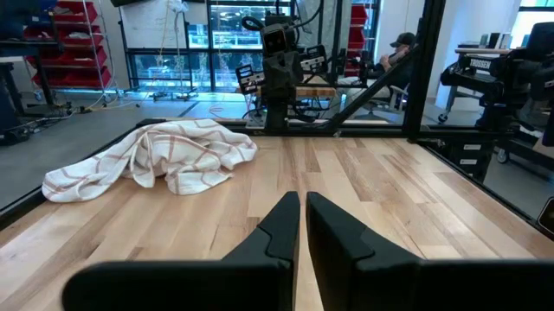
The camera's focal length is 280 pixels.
With respect to the fingers, the cloth located at [177, 149] is located on the left.
Projected onto the approach axis, the distance from the fingertips to the cloth located at [177, 149] comes to 378 millimeters.
